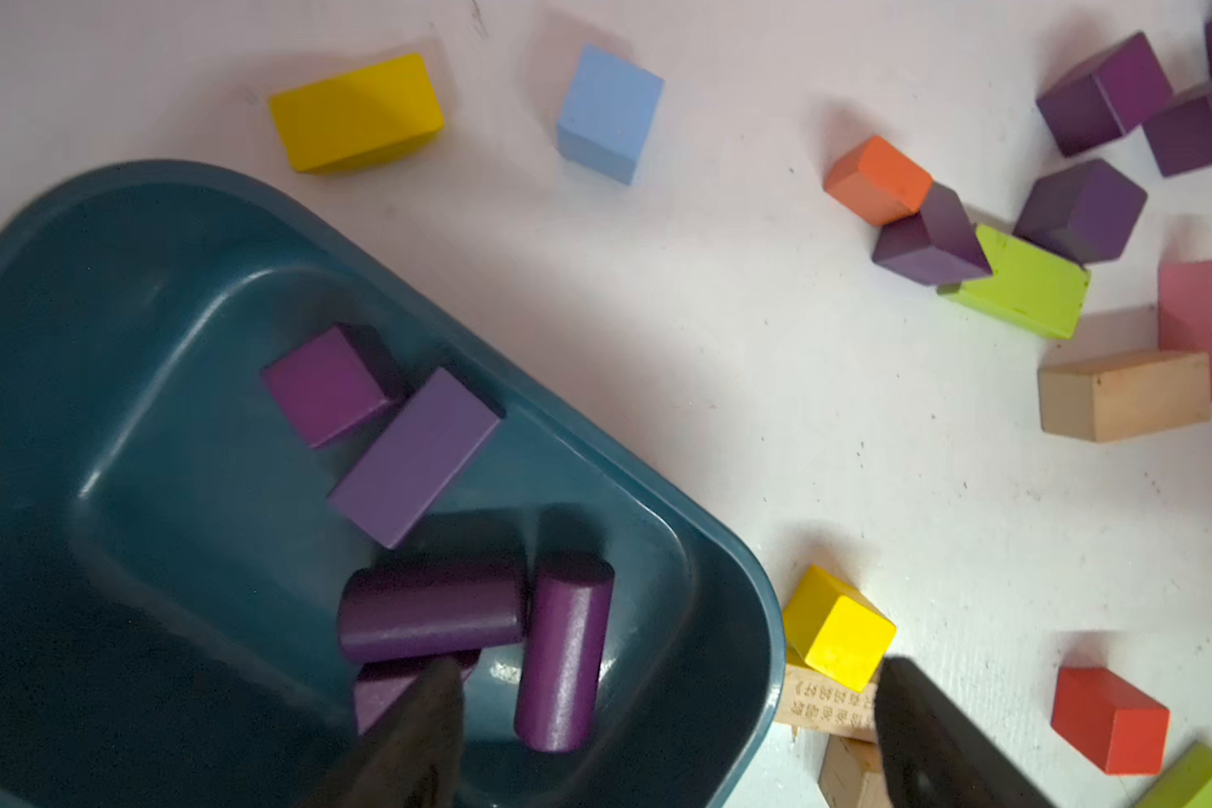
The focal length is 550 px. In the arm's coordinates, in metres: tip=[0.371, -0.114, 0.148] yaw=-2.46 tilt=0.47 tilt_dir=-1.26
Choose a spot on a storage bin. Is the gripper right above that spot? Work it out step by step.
Storage bin: at (133, 408)
Spot straight below the gripper: (609, 501)
Gap right in the image ≈ -0.166 m
Gap up in the image ≈ 0.040 m
Image right, in the arm's axes = (cos(yaw), sin(yaw)) = (cos(-2.46), sin(-2.46)) = (-0.777, -0.630)
Image up, in the arm's axes = (-sin(yaw), cos(yaw)) = (0.630, -0.777)
Move = gap right × image right + gap up × image up = -0.166 × (-0.777, -0.630) + 0.040 × (0.630, -0.777) = (0.154, 0.074) m
New position = tip + move = (0.371, -0.114) + (0.154, 0.074) = (0.525, -0.040) m
Distance to move = √(0.154² + 0.074²) = 0.171 m
Lined up (within 0.02 m)? 0.171 ≥ 0.02, so no
